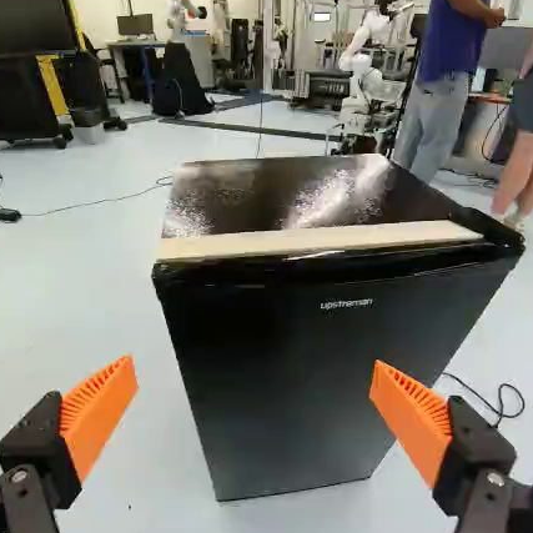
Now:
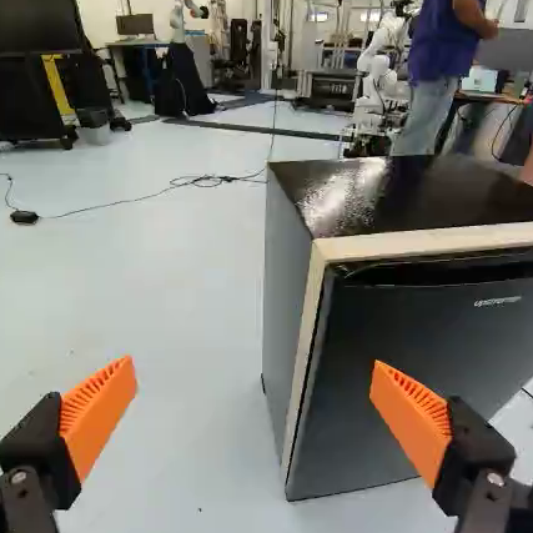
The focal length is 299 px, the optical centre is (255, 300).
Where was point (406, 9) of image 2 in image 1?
[390, 7]
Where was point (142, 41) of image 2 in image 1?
[143, 42]
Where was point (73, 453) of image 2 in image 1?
on the gripper
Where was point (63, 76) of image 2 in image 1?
[59, 76]
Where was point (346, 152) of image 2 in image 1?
[333, 152]
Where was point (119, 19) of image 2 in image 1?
[120, 19]
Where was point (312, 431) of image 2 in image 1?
[208, 431]
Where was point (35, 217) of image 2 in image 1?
[17, 215]
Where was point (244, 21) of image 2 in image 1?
[245, 21]
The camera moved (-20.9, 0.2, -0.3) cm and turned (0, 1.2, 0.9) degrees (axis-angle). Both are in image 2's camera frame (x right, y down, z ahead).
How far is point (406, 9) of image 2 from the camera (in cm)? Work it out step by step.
Match in image 1: (390, 7)
Lens distortion: too large to triangulate
Depth by eye ≈ 223.1 cm
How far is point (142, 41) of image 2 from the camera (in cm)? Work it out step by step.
Match in image 1: (143, 42)
Lens distortion: too large to triangulate
Depth by eye ≈ 513.3 cm
